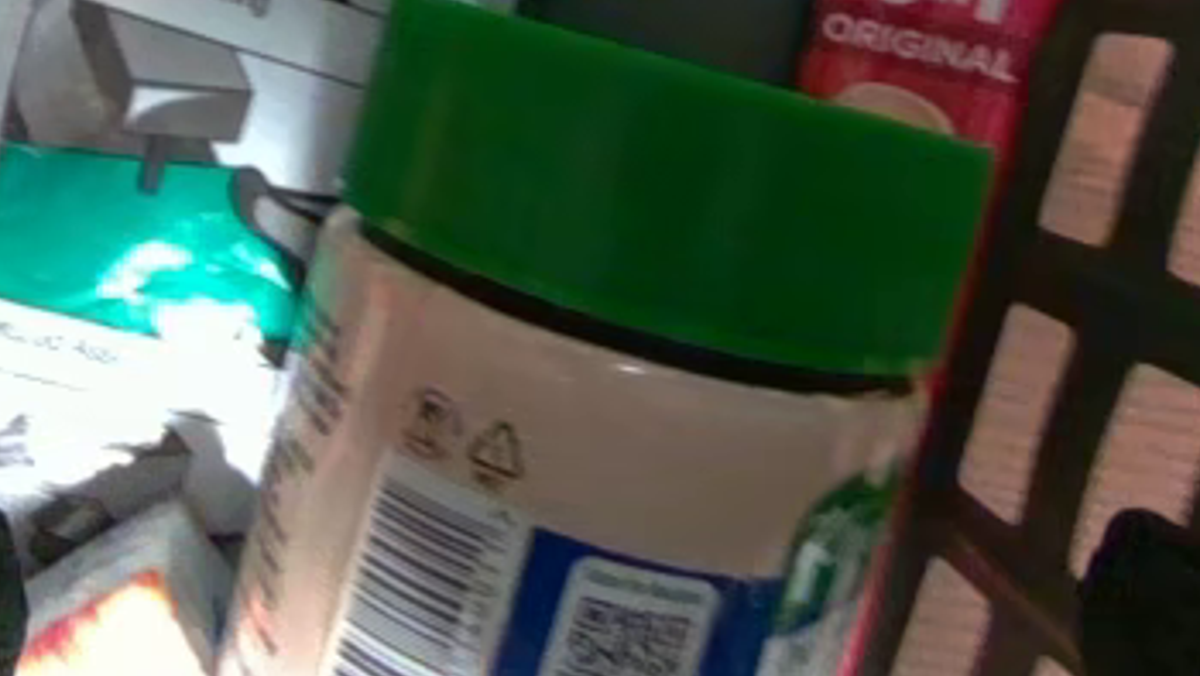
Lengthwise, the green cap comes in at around 0.058 meters.
